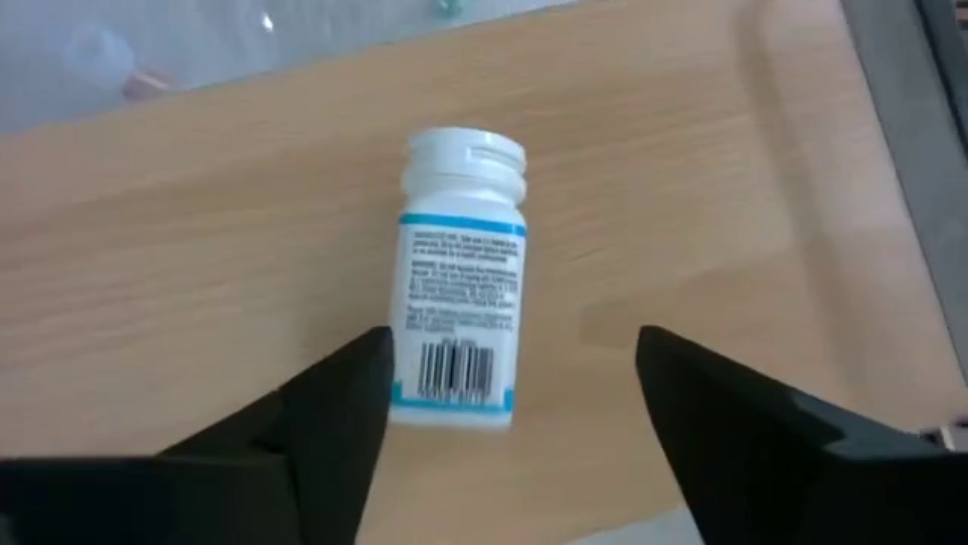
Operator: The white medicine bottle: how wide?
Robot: The real-world width of the white medicine bottle is close to 3.3 centimetres.
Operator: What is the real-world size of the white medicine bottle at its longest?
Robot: The maximum extent of the white medicine bottle is roughly 7.6 centimetres.
